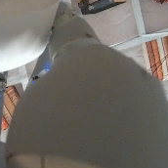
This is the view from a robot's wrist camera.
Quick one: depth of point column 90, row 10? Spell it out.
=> Fifty-nine centimetres.
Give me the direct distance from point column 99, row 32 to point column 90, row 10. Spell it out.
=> Six centimetres.
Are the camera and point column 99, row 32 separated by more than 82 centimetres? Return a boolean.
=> False
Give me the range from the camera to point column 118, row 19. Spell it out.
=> Sixty-three centimetres.
